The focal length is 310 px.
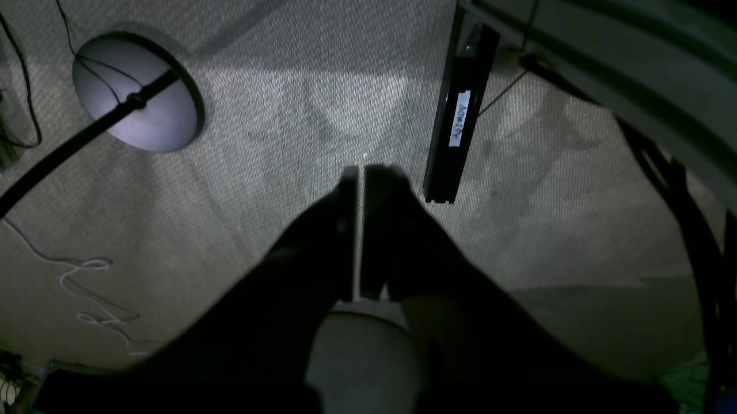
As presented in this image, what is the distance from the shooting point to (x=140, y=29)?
41.3cm

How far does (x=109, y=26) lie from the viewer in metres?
0.413

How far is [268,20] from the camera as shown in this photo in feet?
1.302

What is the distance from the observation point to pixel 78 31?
1.376 ft

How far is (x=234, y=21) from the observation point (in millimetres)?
400

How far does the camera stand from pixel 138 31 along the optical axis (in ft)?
1.359

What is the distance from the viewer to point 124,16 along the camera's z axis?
15.97 inches

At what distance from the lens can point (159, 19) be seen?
1.325 ft

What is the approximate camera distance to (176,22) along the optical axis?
1.329 feet
